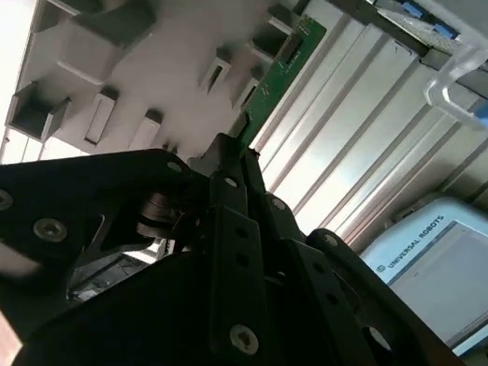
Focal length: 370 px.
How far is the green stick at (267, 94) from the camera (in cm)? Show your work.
Actual size ~ 5.6 cm
Endpoints: (238, 138), (315, 22)
Size in the image = sqrt((315 - 238)**2 + (138 - 22)**2) = 139 px
Distance from the camera = focal length * actual size / size in the image = 370 * 5.6 / 139 = 14.9 cm
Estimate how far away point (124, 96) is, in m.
0.355
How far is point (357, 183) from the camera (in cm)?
40.2
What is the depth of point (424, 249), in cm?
40.2
